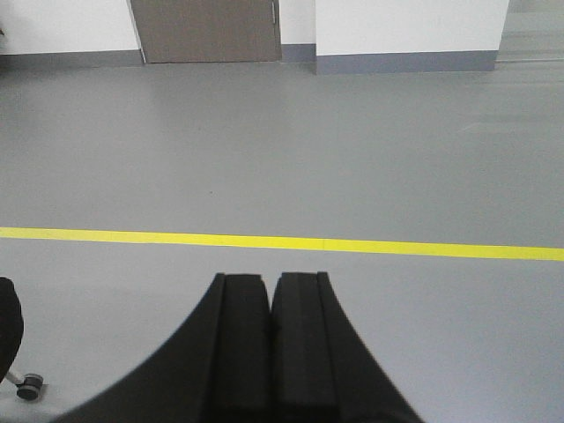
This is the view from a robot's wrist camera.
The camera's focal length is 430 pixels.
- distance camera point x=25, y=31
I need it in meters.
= 2.93
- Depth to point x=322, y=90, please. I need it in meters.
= 2.33
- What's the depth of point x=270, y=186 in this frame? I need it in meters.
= 1.66
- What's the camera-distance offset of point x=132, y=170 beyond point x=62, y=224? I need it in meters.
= 0.27
